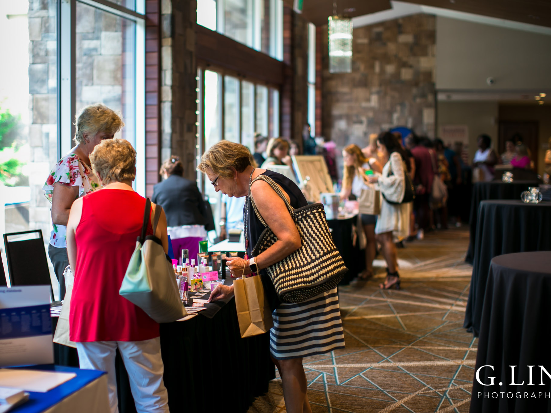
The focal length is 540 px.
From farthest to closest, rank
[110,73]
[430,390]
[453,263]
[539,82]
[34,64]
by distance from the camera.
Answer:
[539,82], [453,263], [110,73], [34,64], [430,390]

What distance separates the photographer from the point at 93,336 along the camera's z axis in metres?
1.96

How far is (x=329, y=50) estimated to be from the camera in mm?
6794

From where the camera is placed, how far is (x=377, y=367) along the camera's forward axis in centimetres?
370

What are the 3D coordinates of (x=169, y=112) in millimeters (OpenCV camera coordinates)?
(-1128, -1003, 5766)

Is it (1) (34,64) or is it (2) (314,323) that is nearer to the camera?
(2) (314,323)

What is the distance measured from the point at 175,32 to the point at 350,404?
14.1ft

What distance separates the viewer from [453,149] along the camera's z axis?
1426 cm

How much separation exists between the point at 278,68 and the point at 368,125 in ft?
12.9

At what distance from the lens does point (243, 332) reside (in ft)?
7.31

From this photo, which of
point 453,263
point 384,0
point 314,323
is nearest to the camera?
point 314,323

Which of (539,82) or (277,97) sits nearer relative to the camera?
(277,97)

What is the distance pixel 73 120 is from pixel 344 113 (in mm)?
9911

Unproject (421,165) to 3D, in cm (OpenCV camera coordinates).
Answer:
(262, -73, 978)

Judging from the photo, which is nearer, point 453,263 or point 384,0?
point 453,263

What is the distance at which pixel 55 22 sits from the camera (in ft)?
14.0

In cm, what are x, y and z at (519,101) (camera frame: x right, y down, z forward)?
(761, -329, 1706)

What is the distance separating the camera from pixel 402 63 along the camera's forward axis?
43.4ft

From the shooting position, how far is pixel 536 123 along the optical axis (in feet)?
62.5

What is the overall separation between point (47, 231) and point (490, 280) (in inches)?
125

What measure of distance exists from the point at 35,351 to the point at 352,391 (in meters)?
2.19

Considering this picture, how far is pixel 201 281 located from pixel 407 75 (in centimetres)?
1152

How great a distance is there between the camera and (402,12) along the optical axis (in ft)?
42.1
